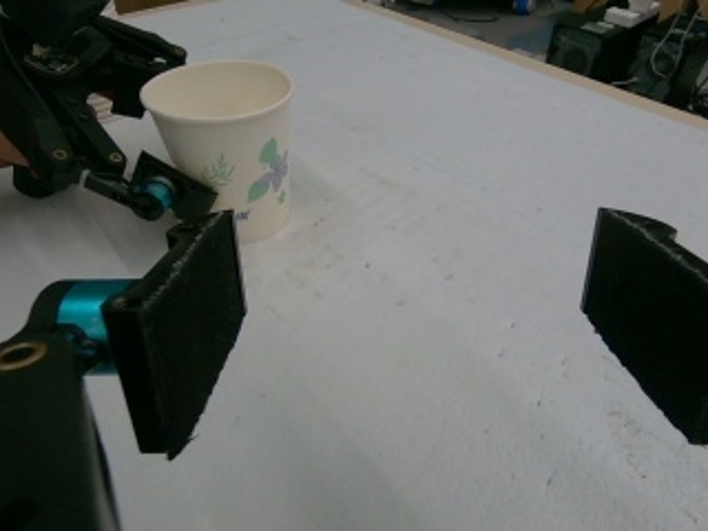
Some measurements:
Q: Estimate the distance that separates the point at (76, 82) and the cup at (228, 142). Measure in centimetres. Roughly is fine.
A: about 9 centimetres
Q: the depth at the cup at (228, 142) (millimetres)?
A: about 224 millimetres
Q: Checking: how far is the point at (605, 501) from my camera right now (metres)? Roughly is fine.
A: about 0.17 metres
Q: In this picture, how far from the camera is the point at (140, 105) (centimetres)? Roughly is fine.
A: about 28 centimetres
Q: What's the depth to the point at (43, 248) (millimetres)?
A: about 276 millimetres
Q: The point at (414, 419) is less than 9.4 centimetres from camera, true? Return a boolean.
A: false
